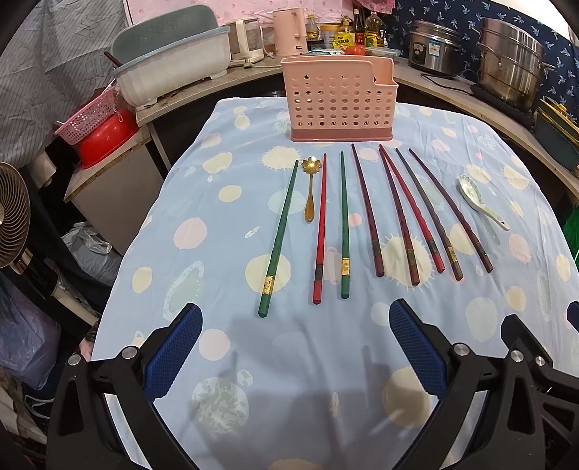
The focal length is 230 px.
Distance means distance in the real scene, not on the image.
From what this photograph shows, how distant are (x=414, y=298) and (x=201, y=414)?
21.8 cm

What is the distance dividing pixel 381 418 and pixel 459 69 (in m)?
1.268

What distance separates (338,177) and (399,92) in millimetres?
707

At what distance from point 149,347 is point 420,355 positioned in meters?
0.108

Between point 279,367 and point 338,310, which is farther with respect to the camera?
point 338,310

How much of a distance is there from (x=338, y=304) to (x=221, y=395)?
13.0 cm

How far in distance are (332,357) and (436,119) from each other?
0.521m

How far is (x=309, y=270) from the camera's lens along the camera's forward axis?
0.223 metres

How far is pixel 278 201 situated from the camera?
29.0 centimetres

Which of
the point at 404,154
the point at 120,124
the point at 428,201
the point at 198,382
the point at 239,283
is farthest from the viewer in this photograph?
the point at 120,124

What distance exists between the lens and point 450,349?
2.48 inches

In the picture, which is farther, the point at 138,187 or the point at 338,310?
the point at 138,187

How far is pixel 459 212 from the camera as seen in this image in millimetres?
244

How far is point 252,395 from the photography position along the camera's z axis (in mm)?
150

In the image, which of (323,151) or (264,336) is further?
(323,151)

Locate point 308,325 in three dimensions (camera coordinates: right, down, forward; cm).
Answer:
(1.6, 7.8, 18.6)

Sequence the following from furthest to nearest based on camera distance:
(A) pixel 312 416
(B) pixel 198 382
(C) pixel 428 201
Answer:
(C) pixel 428 201
(B) pixel 198 382
(A) pixel 312 416

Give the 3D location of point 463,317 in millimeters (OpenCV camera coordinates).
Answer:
(166, 80, 165)

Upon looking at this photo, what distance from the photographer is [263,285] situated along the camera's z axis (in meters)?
0.217

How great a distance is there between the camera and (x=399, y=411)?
0.414 feet

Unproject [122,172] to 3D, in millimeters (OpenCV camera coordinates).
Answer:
(-525, -195, 565)

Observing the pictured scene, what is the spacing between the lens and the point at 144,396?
1.76 inches

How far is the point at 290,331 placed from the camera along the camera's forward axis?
0.184 meters
